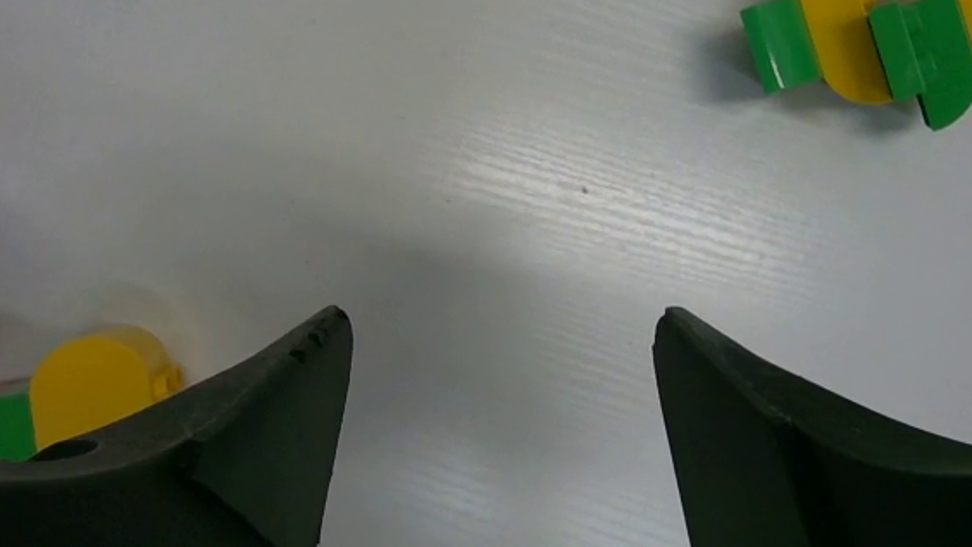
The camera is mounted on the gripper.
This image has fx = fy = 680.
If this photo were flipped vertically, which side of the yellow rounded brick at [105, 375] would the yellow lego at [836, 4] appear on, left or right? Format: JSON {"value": "right"}
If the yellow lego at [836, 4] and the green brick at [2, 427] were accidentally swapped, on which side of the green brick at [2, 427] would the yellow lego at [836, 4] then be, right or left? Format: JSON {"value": "left"}
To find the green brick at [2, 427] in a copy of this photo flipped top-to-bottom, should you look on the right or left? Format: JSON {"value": "left"}
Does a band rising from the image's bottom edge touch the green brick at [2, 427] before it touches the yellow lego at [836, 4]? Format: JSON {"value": "yes"}
